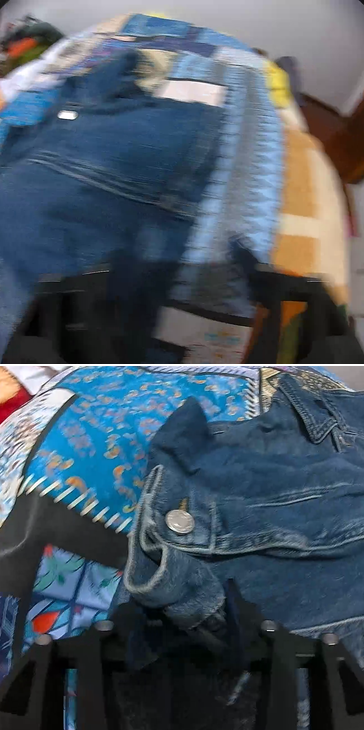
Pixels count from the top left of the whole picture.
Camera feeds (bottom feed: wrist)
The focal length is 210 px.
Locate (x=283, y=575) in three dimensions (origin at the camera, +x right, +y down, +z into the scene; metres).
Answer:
(0.068, 0.020, 0.131)

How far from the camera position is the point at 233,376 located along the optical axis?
0.745ft

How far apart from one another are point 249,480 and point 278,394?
0.509ft

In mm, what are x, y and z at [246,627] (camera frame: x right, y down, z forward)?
(27, 33, 81)

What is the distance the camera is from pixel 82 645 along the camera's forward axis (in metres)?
0.069

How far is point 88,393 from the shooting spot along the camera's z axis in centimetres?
17.6

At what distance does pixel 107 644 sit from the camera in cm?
7.3

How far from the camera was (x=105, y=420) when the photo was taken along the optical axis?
0.170m

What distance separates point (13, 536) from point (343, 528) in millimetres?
234

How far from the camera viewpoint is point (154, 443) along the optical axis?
0.531 feet

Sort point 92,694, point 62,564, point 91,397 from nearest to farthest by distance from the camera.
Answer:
point 92,694 → point 62,564 → point 91,397

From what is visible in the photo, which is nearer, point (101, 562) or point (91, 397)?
point (101, 562)

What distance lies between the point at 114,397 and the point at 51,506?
0.581 ft

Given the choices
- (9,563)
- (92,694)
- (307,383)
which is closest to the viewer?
(92,694)

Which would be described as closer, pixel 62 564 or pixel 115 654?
pixel 115 654

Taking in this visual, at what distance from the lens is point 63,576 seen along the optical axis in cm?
11.3

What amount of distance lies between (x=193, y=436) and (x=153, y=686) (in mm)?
197

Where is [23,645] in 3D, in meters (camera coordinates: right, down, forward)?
(-0.098, 0.063, 0.093)

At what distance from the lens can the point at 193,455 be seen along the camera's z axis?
0.177 m

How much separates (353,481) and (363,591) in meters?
0.115

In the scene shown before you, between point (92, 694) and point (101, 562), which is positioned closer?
point (92, 694)

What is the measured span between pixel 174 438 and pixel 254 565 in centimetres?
12.2

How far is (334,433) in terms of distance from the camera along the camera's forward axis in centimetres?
18.6
